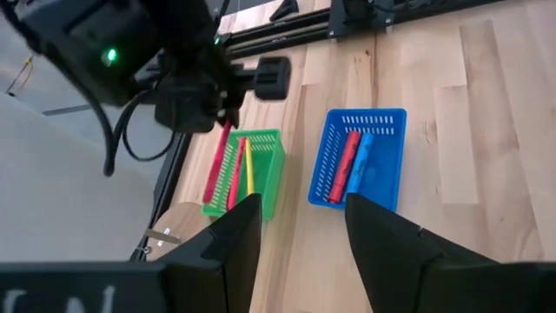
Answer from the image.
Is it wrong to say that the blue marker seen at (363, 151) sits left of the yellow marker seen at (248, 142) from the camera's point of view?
yes
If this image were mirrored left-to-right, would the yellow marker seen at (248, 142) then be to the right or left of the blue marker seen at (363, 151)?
right
